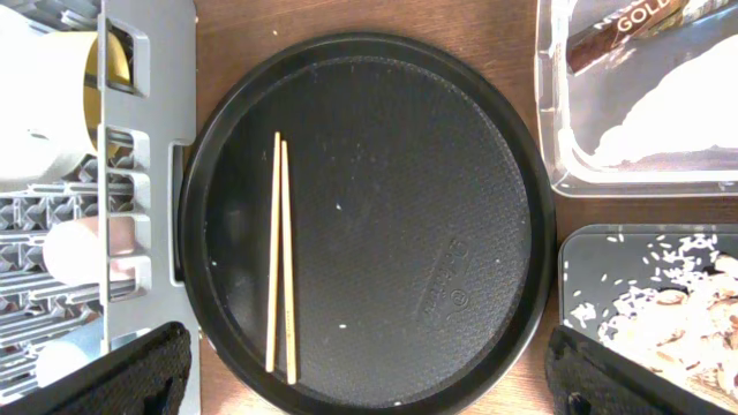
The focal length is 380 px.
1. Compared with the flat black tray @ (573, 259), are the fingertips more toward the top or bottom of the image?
bottom
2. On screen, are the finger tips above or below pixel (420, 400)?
above
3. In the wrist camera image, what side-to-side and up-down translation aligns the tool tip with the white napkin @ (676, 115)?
right 205 mm and up 24 mm
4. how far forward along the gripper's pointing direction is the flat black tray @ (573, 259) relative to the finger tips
about 177 mm
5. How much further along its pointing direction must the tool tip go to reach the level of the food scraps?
about 134 mm
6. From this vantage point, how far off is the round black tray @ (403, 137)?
about 335 mm
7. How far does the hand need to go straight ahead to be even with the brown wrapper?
about 205 mm
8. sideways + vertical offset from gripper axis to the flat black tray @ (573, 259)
right 161 mm and down 88 mm
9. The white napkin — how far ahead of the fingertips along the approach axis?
about 179 mm
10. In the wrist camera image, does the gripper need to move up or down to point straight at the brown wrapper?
up
